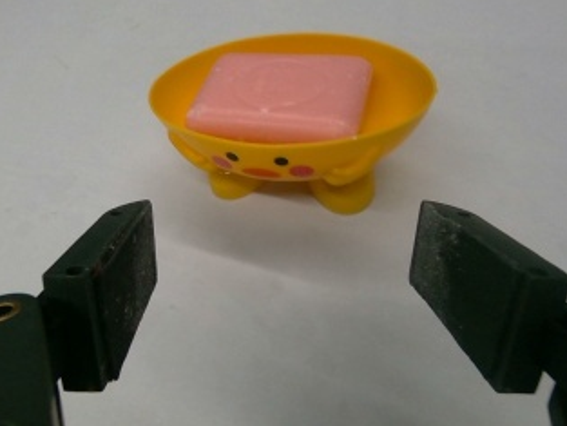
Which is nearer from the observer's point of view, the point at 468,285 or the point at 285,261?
the point at 468,285

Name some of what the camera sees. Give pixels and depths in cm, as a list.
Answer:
- pink soap bar (279, 95): 17.3 cm
- yellow duck-faced soap dish (403, 89): 17.7 cm

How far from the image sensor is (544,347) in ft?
0.237

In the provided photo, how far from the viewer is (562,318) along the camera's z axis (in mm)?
71

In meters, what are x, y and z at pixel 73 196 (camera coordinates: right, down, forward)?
(-0.129, -0.010, 0.231)

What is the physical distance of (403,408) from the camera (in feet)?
0.477

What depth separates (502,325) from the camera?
0.074m

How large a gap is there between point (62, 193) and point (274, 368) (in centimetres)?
17.1

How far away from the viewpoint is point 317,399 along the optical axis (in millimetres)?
150

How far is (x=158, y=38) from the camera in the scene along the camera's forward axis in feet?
1.058

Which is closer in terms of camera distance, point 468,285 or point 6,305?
point 6,305

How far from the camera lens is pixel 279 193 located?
20.8 cm

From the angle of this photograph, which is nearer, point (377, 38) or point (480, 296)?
point (480, 296)

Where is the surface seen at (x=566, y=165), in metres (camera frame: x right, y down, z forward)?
(0.131, -0.022, 0.194)

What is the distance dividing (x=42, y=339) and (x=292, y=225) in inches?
5.76

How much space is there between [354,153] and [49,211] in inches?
7.31

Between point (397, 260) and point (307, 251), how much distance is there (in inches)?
1.58

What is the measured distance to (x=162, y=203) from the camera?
21.6 centimetres
